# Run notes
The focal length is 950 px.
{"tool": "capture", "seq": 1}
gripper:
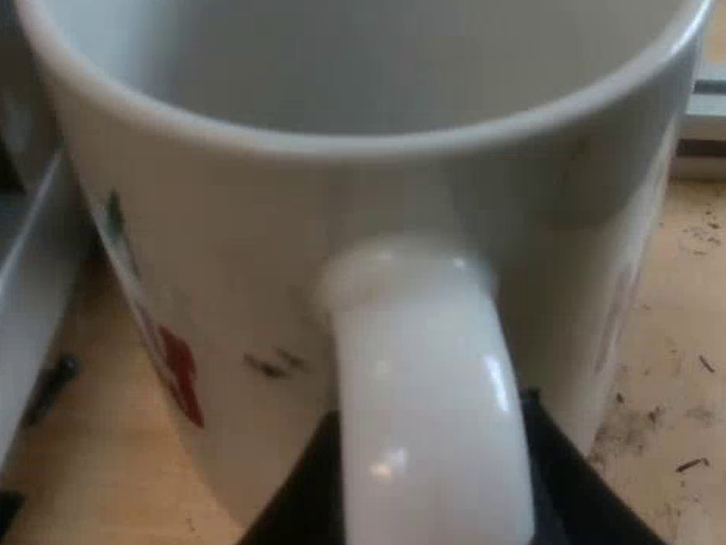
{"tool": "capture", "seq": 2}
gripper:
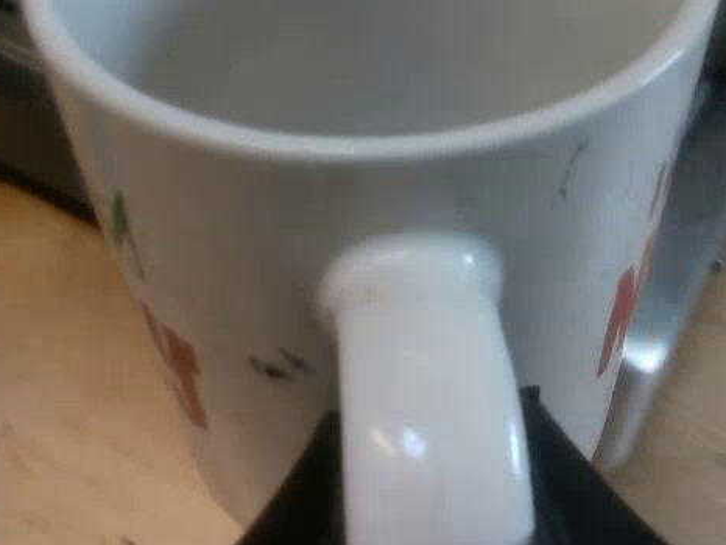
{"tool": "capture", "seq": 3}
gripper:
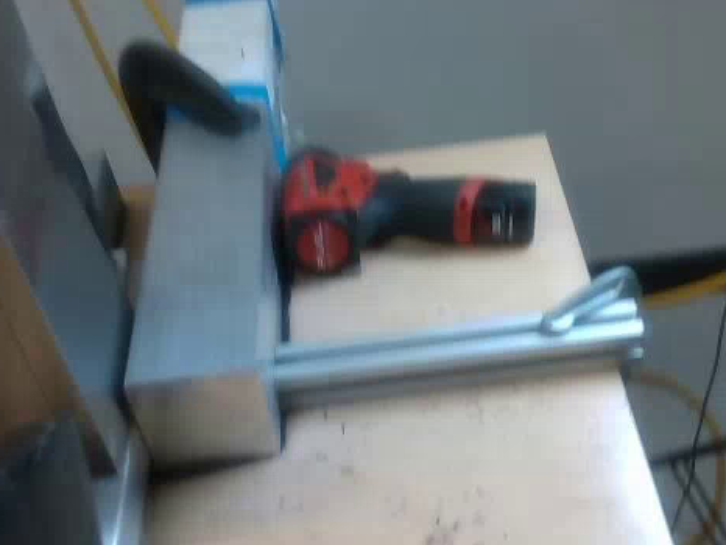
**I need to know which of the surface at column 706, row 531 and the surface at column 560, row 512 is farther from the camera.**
surface at column 706, row 531

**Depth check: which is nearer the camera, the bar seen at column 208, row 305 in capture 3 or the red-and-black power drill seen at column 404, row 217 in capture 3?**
bar

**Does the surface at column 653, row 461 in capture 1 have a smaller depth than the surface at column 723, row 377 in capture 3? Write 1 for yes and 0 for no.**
1

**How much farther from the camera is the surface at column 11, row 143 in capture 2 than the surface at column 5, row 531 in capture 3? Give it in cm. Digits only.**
21.5

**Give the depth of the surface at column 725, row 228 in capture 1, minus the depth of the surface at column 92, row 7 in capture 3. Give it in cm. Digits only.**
-87.8

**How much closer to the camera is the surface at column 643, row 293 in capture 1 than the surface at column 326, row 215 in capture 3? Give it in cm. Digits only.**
37.9

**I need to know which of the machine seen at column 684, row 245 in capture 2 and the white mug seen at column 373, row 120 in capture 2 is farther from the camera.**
machine

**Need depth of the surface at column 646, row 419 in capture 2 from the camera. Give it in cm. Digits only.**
29.1

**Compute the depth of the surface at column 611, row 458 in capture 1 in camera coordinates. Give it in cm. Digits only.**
27.5

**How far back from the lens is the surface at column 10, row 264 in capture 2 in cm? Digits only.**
33.2

